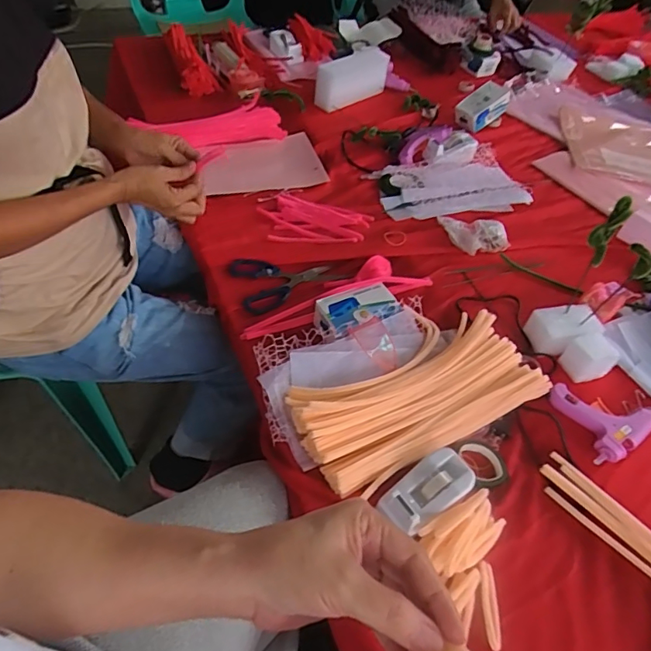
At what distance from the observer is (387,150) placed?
99.7 centimetres

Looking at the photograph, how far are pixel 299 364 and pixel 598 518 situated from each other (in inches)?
14.90

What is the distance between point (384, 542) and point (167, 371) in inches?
20.49

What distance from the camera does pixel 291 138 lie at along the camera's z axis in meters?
1.018

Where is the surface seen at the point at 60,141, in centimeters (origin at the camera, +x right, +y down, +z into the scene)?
(-32.5, -22.6, 60.7)

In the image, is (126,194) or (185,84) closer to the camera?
(126,194)

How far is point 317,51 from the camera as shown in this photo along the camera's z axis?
48.86 inches

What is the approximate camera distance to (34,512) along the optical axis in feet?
1.035

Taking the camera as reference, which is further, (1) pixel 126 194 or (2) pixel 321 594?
(1) pixel 126 194

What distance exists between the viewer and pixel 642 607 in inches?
19.45

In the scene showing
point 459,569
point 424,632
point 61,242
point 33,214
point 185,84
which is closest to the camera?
point 424,632

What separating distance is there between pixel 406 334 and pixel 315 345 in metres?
0.128

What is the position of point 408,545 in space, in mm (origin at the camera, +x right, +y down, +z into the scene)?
(49, 130, 292)

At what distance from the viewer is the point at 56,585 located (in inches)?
11.46

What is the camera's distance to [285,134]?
1.018 meters

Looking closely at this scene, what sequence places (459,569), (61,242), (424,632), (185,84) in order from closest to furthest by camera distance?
(424,632) → (459,569) → (61,242) → (185,84)

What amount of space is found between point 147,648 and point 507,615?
33.2cm

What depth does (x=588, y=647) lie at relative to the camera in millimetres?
472

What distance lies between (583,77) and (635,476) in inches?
47.98

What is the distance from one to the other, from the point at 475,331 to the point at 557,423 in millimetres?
150

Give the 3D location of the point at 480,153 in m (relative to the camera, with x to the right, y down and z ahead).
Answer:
(0.316, -0.352, 1.010)

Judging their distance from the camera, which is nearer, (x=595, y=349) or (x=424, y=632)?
(x=424, y=632)

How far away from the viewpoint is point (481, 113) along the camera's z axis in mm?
1090
